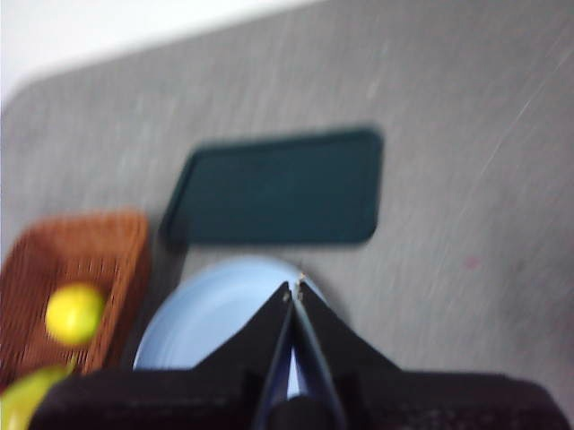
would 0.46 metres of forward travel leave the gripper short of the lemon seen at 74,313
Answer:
No.
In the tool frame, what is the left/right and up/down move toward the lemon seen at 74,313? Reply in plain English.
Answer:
To point right at the lemon seen at 74,313, I need to shift 0.226 metres to the left and 0.175 metres down.
